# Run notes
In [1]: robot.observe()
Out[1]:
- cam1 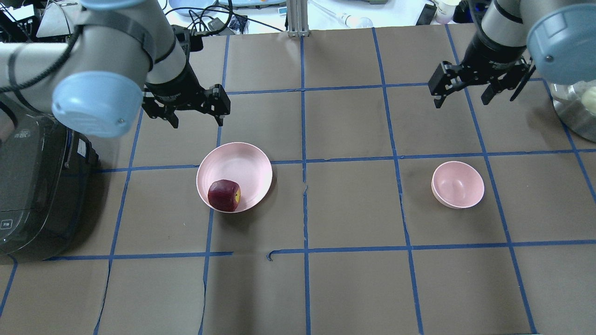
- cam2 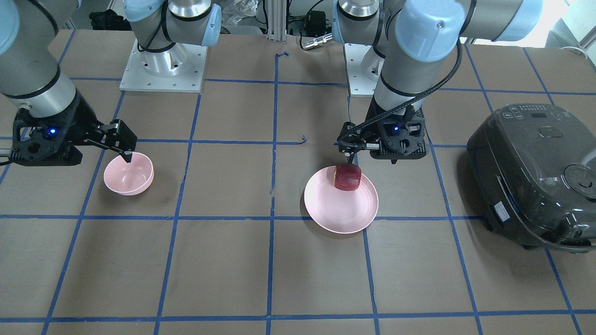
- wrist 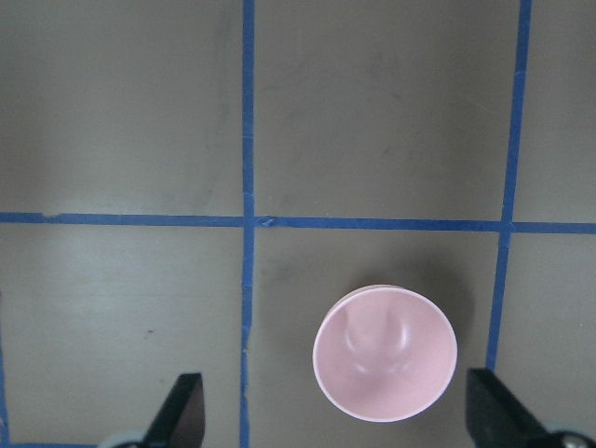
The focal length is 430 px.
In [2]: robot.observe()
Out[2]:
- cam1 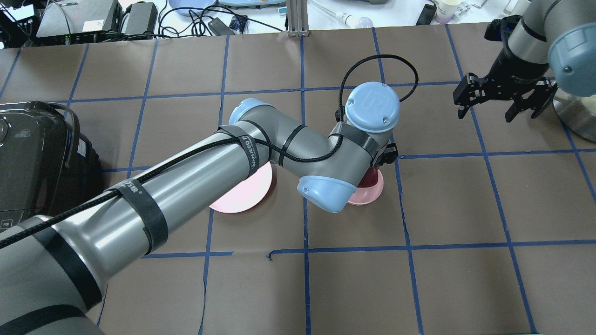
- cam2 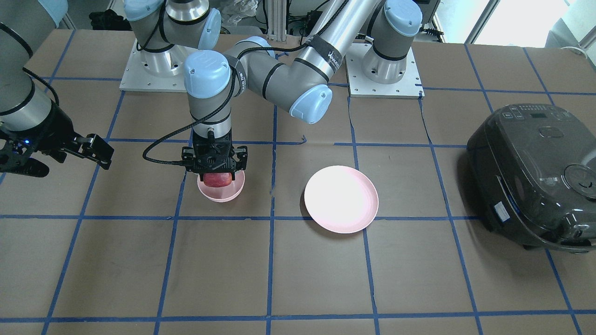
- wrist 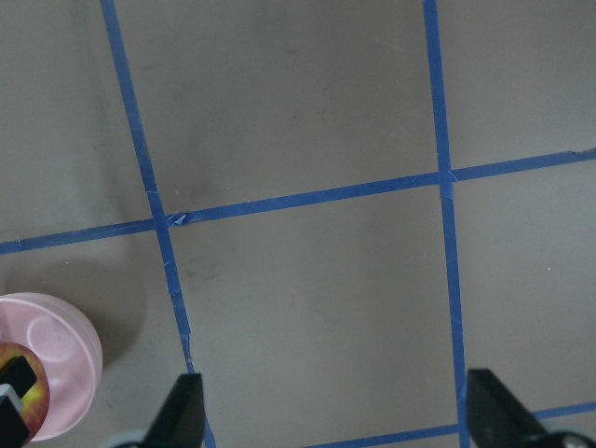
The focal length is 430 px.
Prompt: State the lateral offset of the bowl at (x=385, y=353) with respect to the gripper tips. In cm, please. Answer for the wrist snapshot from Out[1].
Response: right 6.5 centimeters

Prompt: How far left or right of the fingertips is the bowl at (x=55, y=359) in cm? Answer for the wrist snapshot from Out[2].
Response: left 22.7 centimeters

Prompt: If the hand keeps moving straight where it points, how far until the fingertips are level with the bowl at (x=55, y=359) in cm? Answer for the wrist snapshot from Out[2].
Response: approximately 20.6 centimeters

